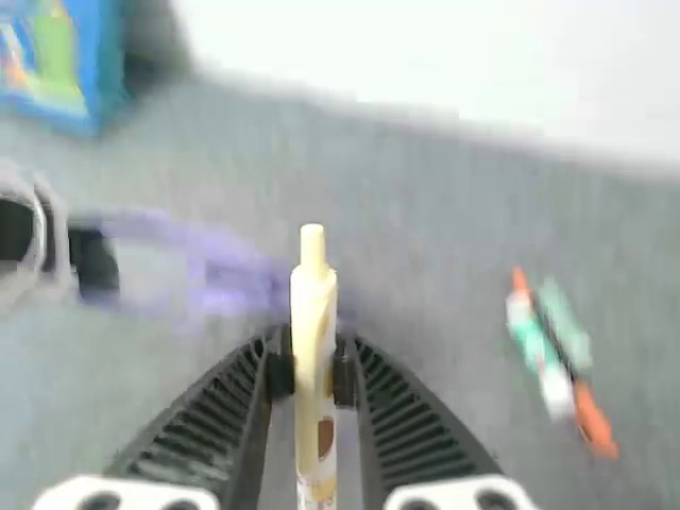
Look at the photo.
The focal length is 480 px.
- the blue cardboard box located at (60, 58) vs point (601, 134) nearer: Point (601, 134).
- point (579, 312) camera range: 38.9 cm.
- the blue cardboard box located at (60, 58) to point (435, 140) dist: 46.1 cm.
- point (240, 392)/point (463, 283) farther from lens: Point (463, 283).
